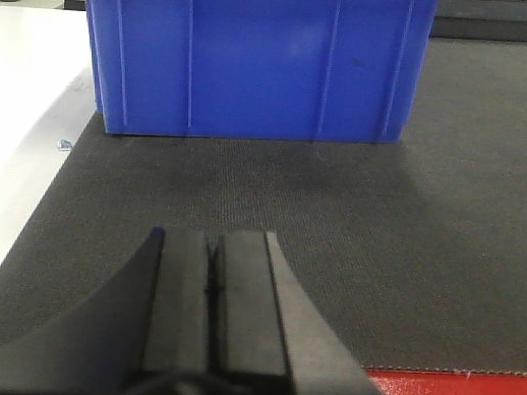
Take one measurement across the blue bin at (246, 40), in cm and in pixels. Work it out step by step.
Actual size ≈ 31.7 cm
Endpoints: (90, 35), (425, 46)
Size in pixels = √((425 - 90)² + (46 - 35)²) = 335 px
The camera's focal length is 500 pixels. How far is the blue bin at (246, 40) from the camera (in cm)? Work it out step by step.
Depth = focal length × actual size / size in pixels = 500 × 31.7 / 335 = 47.3 cm
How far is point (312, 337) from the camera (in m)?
0.08
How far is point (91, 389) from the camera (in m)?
0.06
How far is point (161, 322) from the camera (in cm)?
8.0
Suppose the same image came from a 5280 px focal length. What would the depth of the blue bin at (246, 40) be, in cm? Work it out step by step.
Depth = focal length × actual size / size in pixels = 5280 × 31.7 / 335 = 499.6 cm
